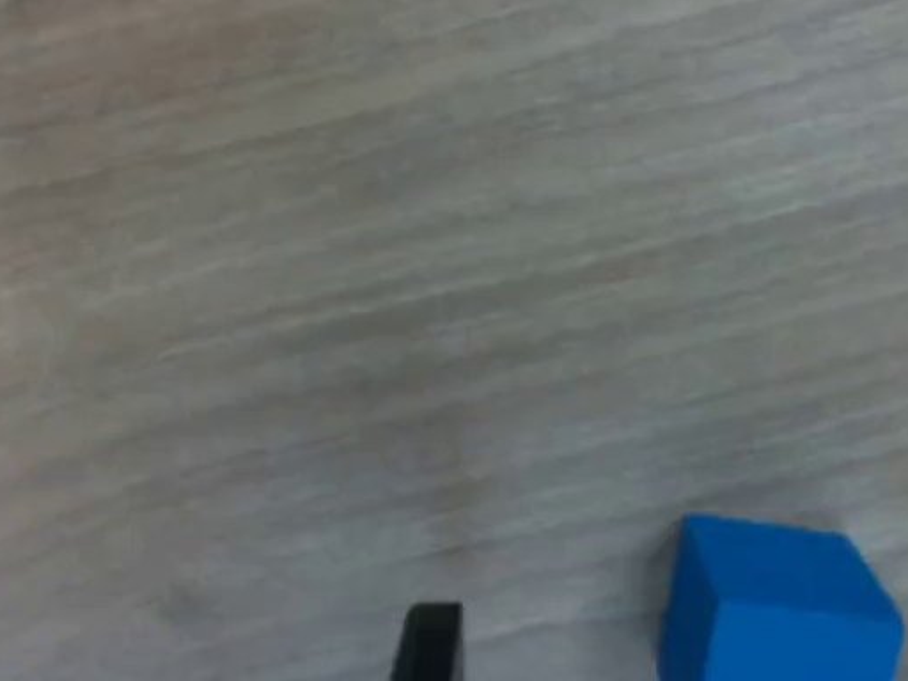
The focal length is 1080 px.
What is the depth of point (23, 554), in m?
0.16
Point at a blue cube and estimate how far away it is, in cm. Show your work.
Pixel: (774, 602)
Endpoints: (671, 598), (891, 598)
Size in pixels = 891 - 671 = 220 px
Real size ≈ 3.1 cm
Depth = focal length · real size / size in pixels = 1080 · 3.1 / 220 = 15.2 cm
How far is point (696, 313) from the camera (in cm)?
15.6
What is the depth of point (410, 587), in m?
0.16
